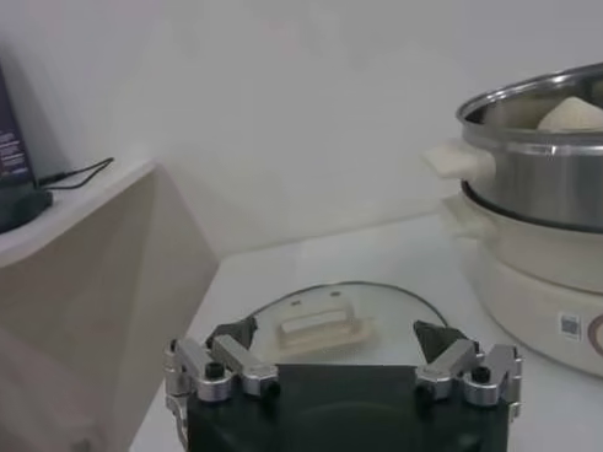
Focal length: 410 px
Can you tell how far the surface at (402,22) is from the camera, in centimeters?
It's roughly 58.7 centimeters from the lens.
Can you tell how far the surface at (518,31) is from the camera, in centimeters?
It's roughly 57.5 centimeters from the lens.
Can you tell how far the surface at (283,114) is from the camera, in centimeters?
It's roughly 65.5 centimeters from the lens.
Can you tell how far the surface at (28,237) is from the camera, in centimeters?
It's roughly 42.8 centimeters from the lens.
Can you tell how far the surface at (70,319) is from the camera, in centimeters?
It's roughly 83.9 centimeters from the lens.
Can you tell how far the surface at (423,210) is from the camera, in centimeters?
It's roughly 69.9 centimeters from the lens.
